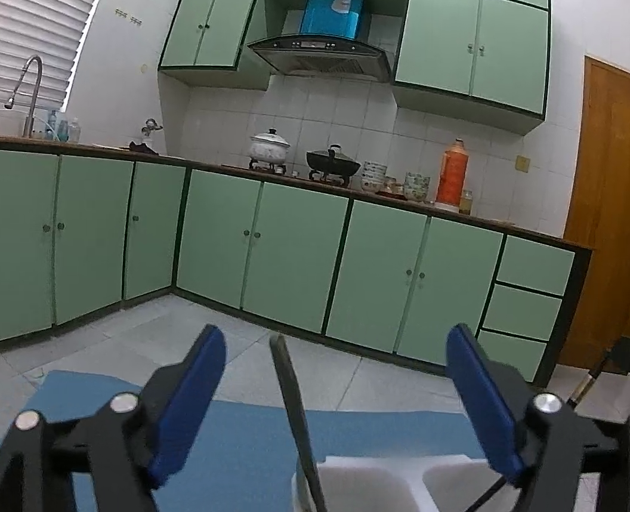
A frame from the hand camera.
(1) In terms of depth, which comes first from the camera: the orange flask near [452, 175] or the blue mat near [77, 392]?
Solution: The blue mat.
(2) camera to the point at [63, 353] distance pls
Report lengths in meters.
Solution: About 1.17 m.
(3) Estimate how far from the lens the point at [151, 370] is. Report lengths in meters.
Solution: About 1.28 m.
(4) If you measured from the camera, would the point at [224, 76] or the point at [101, 247] be closer?
Solution: The point at [101, 247].
(5) What distance is the point at [229, 355] from the camera at? Report lengths in meters.
Solution: About 1.55 m.
(6) From this vantage point, how far off is the point at [419, 203]? Report lengths in meters.
Solution: About 1.63 m.
